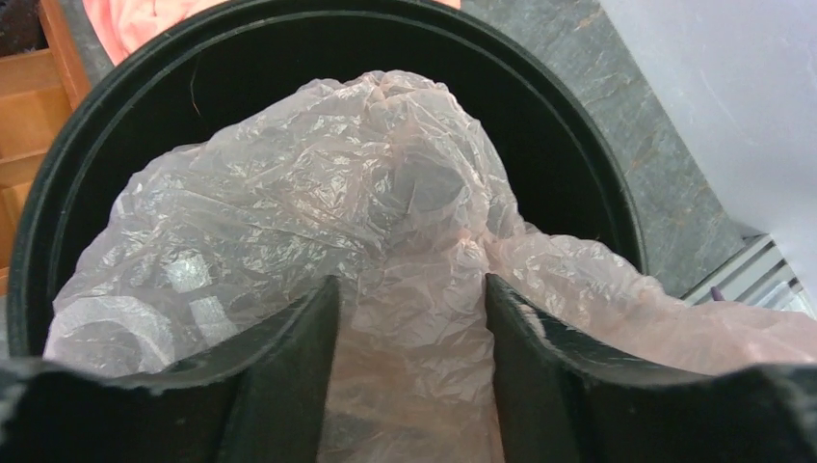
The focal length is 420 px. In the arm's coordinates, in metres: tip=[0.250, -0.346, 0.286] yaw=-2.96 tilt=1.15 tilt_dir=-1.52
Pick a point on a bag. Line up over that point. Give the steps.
Bag: pixel (385, 203)
Going straight down, the gripper lands at: (409, 284)
Offset right in the picture ≈ -0.012 m
Offset up in the picture ≈ 0.025 m
Picture right, in the arm's axes = (cos(yaw), sin(yaw)) = (cos(-2.96), sin(-2.96)) = (-0.984, -0.181)
Picture up, in the arm's axes = (-sin(yaw), cos(yaw)) = (0.181, -0.984)
Move = offset right × picture right + offset up × picture up = -0.012 × (-0.984, -0.181) + 0.025 × (0.181, -0.984) = (0.016, -0.022) m
Goal = tip + move = (0.250, -0.346) + (0.016, -0.022) = (0.266, -0.368) m
Distance to move = √(0.016² + (-0.022)²) = 0.027 m
Lined up before the move (within 0.02 m)? 0.027 ≥ 0.02, so no
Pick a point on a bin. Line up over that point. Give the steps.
Bin: pixel (578, 124)
Going straight down, the gripper lands at: (409, 284)
Offset right in the picture ≈ 0.084 m
Offset up in the picture ≈ 0.078 m
Picture right, in the arm's axes = (cos(yaw), sin(yaw)) = (cos(-2.96), sin(-2.96)) = (-0.984, -0.181)
Picture up, in the arm's axes = (-sin(yaw), cos(yaw)) = (0.181, -0.984)
Move = offset right × picture right + offset up × picture up = 0.084 × (-0.984, -0.181) + 0.078 × (0.181, -0.984) = (-0.069, -0.092) m
Goal = tip + move = (0.250, -0.346) + (-0.069, -0.092) = (0.181, -0.438) m
Distance to move = √((-0.069)² + (-0.092)²) = 0.115 m
Lined up before the move (within 0.02 m)? 0.115 ≥ 0.02, so no
